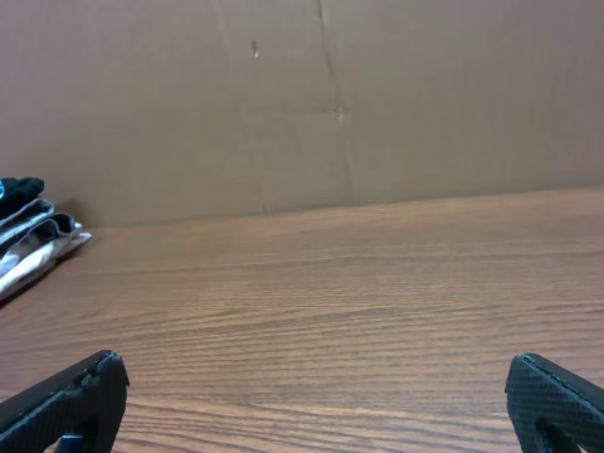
The camera sees point 120,342 at a depth of 0.440 metres.
From where the picture was taken, point 296,149 is about 0.632 metres away.
The camera is separated from point 430,142 by 0.584 metres.
